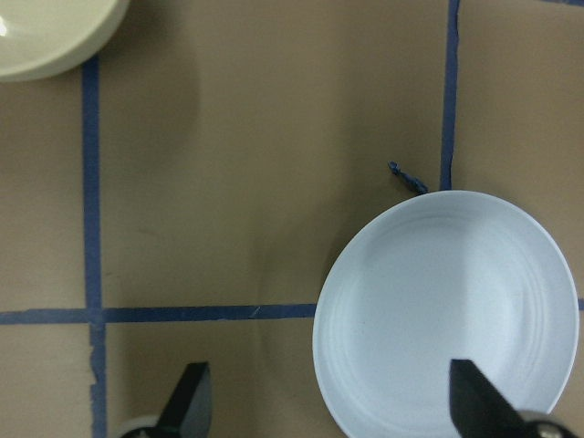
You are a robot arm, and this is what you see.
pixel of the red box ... No red box in this image.
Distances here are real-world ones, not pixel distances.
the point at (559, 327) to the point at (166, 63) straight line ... 13 inches.
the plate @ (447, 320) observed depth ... 13 inches.
